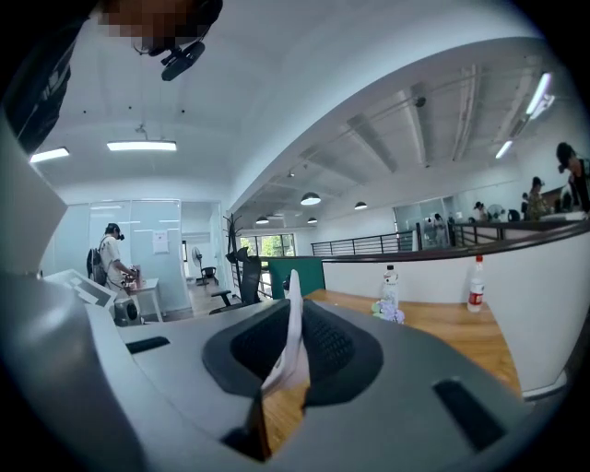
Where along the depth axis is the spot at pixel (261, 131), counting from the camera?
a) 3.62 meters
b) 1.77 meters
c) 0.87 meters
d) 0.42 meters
b)
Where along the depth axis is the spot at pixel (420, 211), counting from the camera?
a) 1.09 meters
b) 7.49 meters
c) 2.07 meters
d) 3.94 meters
d)
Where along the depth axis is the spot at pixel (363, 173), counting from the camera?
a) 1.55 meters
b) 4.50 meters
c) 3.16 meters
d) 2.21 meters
b)
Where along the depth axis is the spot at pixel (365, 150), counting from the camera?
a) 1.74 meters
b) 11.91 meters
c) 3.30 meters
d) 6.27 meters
c)
